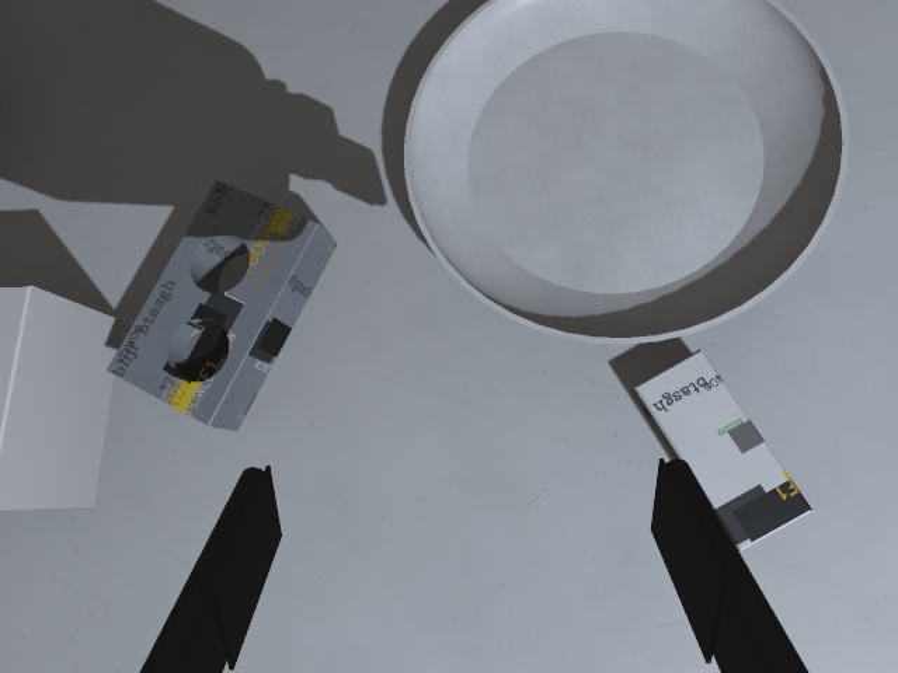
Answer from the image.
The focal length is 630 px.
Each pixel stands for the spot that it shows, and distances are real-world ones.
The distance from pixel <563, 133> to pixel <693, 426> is 12 cm.
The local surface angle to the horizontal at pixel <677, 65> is 0°.
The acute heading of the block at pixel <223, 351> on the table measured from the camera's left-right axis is 64°.
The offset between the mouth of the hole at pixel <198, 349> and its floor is 1 cm.
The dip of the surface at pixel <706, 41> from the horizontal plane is 25°.
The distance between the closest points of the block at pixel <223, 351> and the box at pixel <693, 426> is 13 cm.
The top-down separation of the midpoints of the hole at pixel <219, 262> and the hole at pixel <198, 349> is 3 cm.
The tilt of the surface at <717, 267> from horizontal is 24°.
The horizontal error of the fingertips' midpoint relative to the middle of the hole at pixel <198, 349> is 13 cm.
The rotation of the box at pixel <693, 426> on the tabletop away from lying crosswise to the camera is 61°.
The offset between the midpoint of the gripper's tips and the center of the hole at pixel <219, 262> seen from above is 14 cm.
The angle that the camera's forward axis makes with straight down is 16°.
